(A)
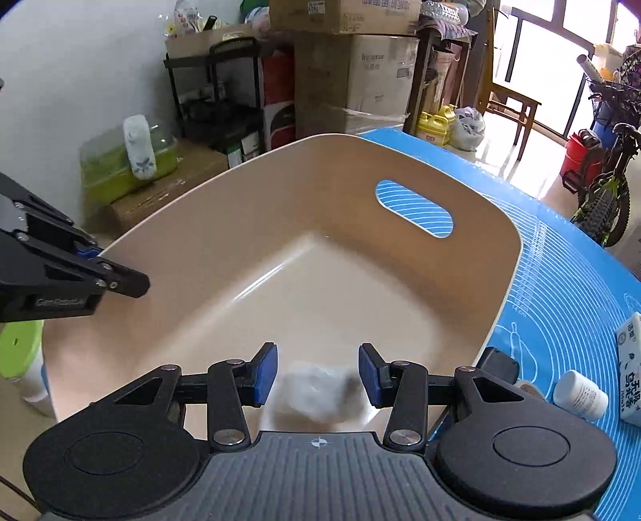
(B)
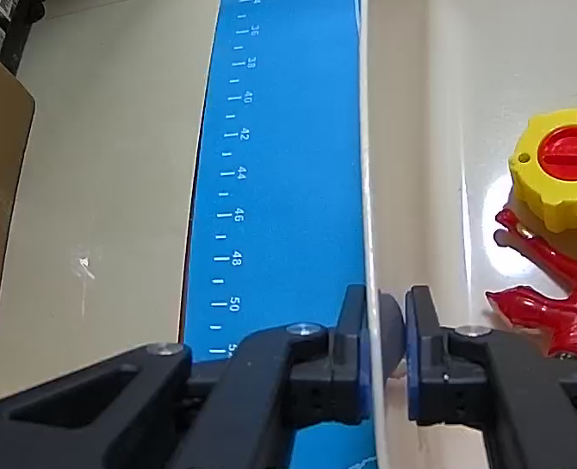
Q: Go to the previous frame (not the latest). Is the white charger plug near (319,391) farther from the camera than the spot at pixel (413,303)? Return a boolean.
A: false
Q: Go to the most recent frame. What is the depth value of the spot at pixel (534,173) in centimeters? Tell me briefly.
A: Close to 22.3 cm.
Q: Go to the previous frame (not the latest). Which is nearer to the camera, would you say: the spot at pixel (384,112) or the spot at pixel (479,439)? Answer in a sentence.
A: The closer one is the spot at pixel (479,439).
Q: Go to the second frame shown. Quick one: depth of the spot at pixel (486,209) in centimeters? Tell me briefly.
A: Depth: 25.2 cm.
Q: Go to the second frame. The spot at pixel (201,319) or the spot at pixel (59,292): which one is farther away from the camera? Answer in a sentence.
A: I'd go with the spot at pixel (59,292).
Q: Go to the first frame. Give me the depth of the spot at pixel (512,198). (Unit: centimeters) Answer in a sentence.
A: I'd say 41.9 cm.
